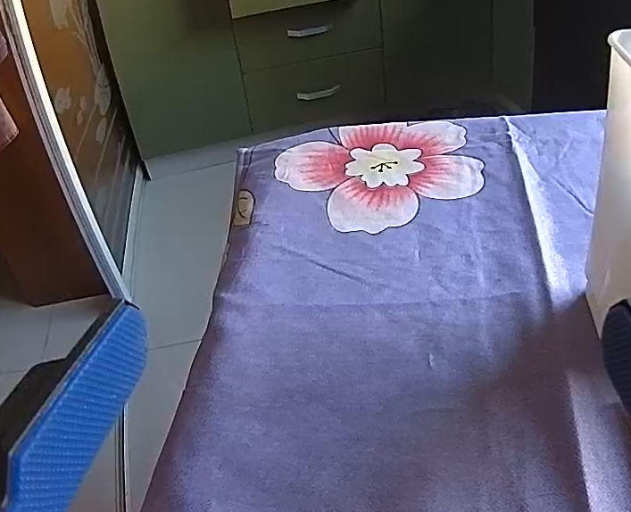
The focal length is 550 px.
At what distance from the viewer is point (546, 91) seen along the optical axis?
148.2cm

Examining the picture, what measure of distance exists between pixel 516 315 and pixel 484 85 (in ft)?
5.704

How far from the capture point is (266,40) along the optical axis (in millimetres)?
1585

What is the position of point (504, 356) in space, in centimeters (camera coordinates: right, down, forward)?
(9.9, 5.6, 28.0)

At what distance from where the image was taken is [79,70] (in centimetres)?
130.9

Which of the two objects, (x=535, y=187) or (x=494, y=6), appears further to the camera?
(x=494, y=6)

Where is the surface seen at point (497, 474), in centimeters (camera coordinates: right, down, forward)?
(8.0, 10.4, 23.0)

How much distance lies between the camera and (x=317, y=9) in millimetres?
1541

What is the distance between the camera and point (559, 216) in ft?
1.158

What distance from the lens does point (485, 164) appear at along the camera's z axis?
415 millimetres

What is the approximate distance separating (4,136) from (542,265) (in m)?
1.148

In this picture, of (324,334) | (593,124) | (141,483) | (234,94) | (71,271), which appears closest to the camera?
(324,334)

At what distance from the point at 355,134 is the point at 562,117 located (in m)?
0.190

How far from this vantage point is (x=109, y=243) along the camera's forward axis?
1356 millimetres

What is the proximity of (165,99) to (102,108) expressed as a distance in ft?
0.801

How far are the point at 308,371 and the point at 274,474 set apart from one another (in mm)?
64

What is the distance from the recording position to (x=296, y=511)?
0.234 meters

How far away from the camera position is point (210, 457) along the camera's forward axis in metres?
0.262

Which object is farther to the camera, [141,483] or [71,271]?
[71,271]

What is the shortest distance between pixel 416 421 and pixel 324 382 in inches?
2.13

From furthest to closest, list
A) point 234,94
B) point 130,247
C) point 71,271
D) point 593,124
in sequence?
point 234,94, point 130,247, point 71,271, point 593,124

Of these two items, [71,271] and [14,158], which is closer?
[14,158]

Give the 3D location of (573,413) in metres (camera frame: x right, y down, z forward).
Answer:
(0.123, 0.083, 0.243)
